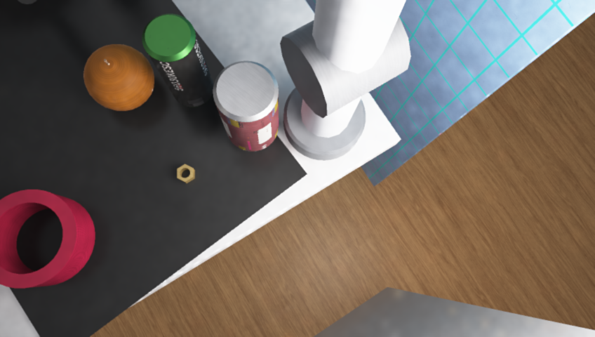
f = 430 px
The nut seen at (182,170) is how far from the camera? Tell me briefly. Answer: Roughly 0.524 m from the viewpoint.
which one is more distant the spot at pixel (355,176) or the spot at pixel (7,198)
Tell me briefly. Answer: The spot at pixel (355,176), by depth.
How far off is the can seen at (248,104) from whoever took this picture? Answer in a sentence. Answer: The camera is 0.425 m from the can seen at (248,104).
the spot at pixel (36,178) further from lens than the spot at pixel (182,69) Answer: Yes.
